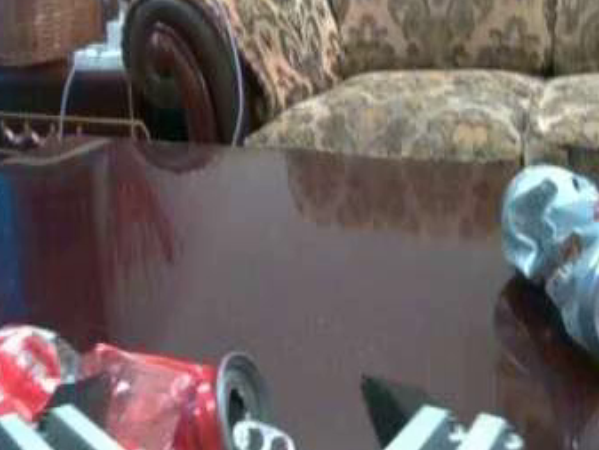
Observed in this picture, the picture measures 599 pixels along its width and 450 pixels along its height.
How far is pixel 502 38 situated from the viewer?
4.928 feet

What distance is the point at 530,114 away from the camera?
111.6cm

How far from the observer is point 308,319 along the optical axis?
379 millimetres

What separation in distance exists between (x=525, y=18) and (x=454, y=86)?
1.033 feet

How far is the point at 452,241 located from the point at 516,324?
4.50 inches

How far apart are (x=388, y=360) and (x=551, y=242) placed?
4.36 inches

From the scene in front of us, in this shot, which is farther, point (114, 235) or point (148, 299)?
point (114, 235)

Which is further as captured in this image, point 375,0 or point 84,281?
point 375,0

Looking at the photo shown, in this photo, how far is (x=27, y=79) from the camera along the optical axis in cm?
157.0

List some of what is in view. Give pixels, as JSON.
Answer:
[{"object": "crushed red can", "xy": [159, 404]}]

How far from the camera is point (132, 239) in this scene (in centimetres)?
50.5

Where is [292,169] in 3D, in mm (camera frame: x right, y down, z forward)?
(-11, -47, 665)

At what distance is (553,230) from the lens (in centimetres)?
36.3

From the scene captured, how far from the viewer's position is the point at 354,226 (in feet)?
1.69

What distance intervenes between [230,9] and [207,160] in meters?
0.60

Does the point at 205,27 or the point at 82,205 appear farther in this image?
the point at 205,27

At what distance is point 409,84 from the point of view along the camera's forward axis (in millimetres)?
1360

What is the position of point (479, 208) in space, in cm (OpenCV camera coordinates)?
(15.4, -1.1, 53.5)
